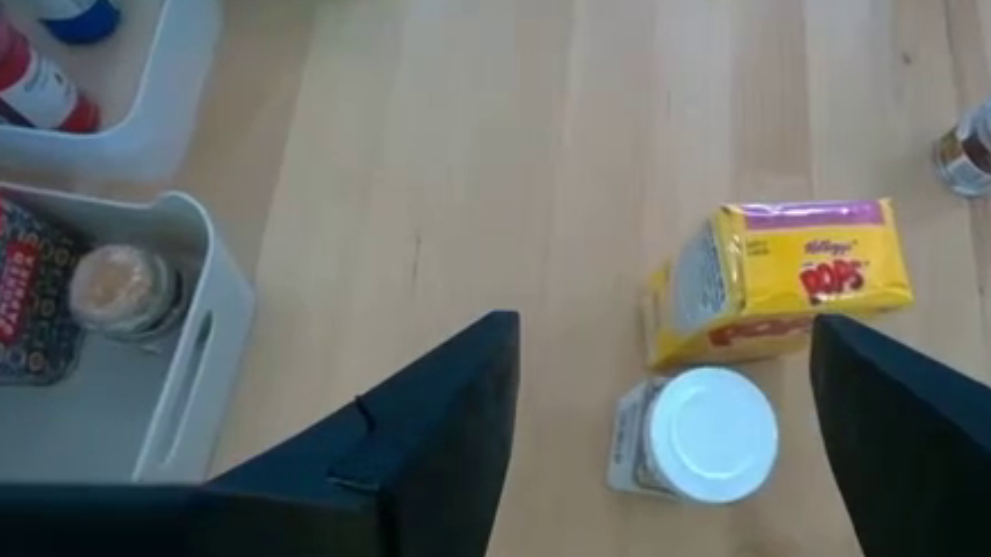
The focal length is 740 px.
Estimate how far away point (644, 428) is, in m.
0.263
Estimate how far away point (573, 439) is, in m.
0.346
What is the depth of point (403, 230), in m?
0.370
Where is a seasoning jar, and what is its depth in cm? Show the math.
Pixel: (698, 442)
Opposite edges: (687, 499), (707, 366)
Span in pixels = sqrt((707 - 687)**2 + (499 - 366)**2) = 134 px
Physical span ~ 4.4 cm
Depth = focal length * physical span / span in pixels = 740 * 4.4 / 134 = 24.3 cm
